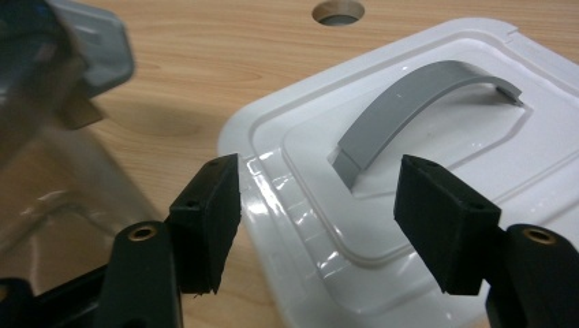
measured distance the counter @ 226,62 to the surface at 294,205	15.3 cm
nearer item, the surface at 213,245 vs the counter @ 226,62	The surface at 213,245
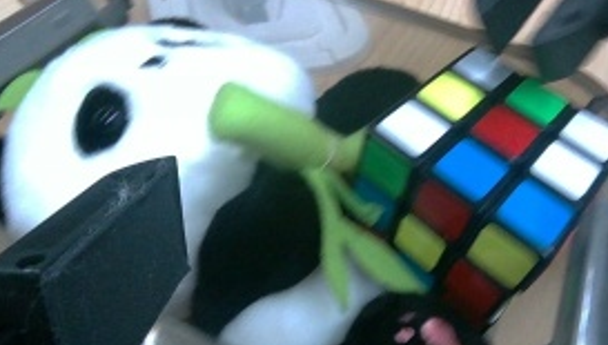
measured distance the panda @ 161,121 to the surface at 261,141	4.7 cm
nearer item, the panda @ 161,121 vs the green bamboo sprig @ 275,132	The green bamboo sprig
